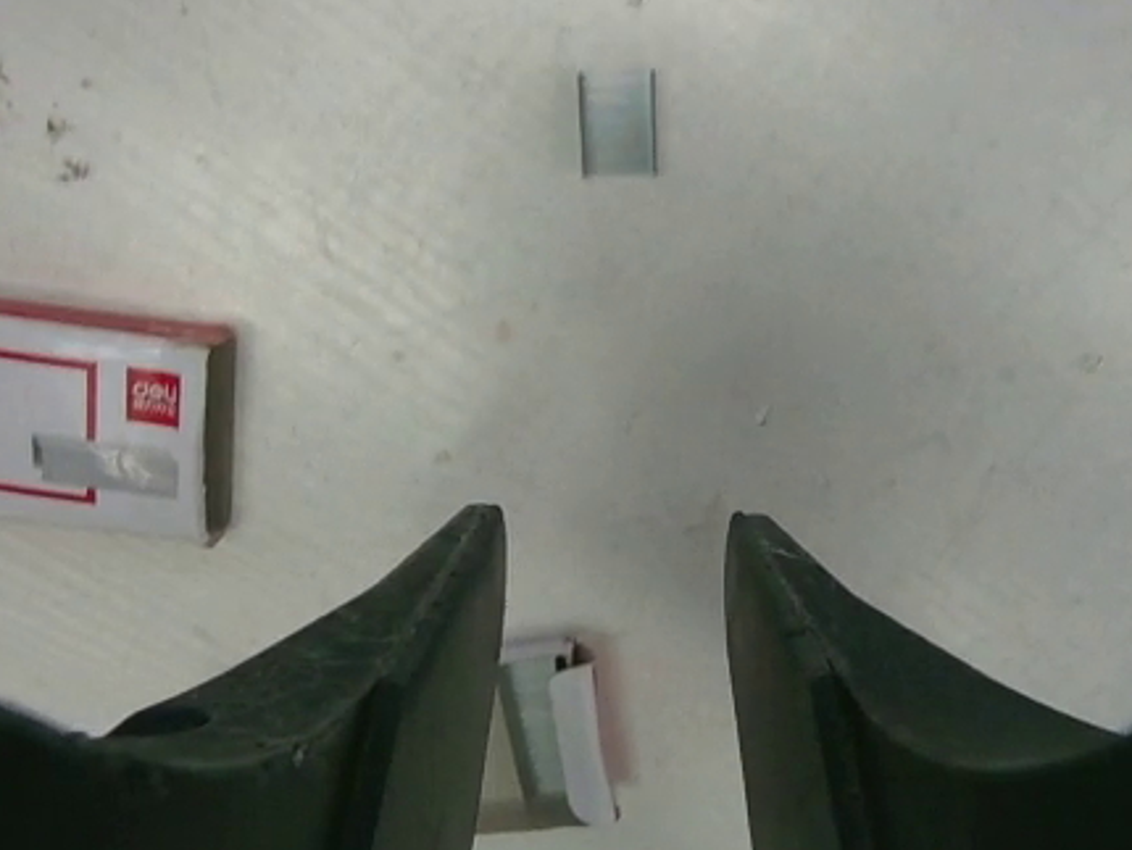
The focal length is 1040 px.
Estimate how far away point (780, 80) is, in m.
0.176
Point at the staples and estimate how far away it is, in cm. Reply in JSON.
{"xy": [617, 122], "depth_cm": 17.7}
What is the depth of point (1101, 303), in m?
0.188
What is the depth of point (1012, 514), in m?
0.201
